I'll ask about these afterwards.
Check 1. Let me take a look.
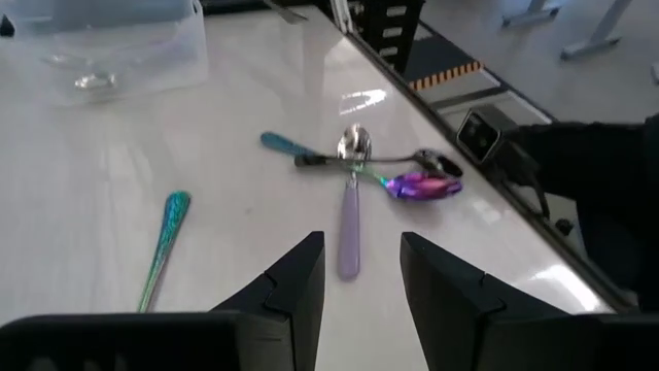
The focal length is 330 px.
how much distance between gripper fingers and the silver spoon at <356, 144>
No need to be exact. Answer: 25 cm.
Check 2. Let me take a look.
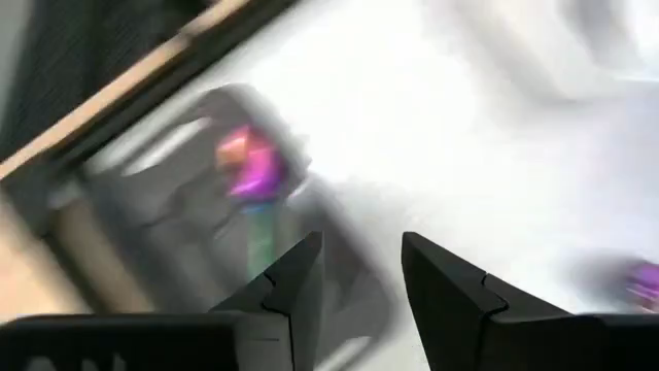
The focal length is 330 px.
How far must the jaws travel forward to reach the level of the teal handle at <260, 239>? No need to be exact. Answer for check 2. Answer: That'd be 18 cm.
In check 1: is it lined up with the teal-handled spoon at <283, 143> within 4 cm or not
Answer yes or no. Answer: No.
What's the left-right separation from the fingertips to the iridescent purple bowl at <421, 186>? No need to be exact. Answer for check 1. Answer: 7 cm to the right or so.
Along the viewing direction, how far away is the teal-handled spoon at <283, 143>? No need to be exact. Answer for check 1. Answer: Roughly 37 cm.
